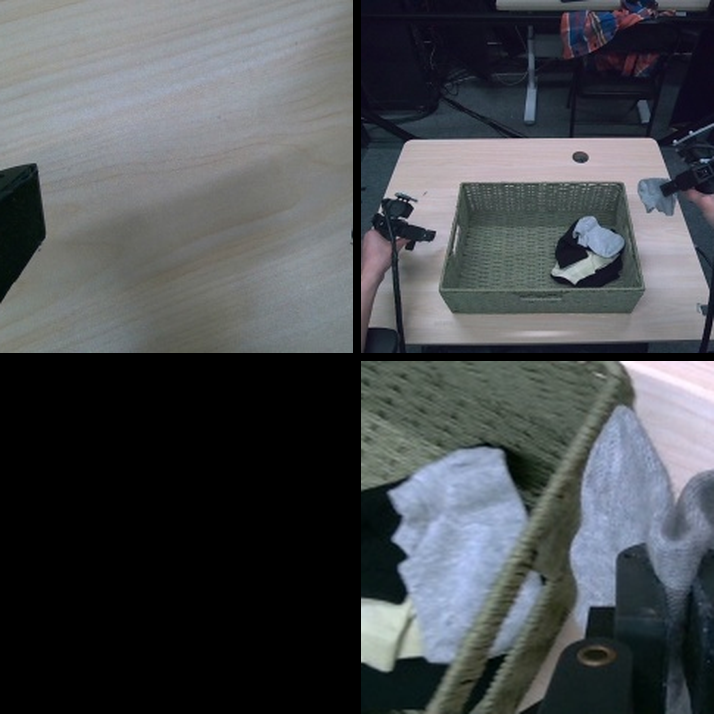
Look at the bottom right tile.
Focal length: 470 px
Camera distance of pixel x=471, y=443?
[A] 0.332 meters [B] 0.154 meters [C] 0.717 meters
[A]
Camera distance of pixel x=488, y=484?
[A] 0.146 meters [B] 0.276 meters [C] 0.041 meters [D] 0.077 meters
[B]
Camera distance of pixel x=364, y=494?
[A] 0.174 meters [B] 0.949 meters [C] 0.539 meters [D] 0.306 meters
[D]
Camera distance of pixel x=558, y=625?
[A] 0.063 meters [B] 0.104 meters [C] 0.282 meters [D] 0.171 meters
[C]
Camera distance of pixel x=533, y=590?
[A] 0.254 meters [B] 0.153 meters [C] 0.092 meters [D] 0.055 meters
[A]
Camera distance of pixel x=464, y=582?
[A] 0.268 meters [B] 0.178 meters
[A]
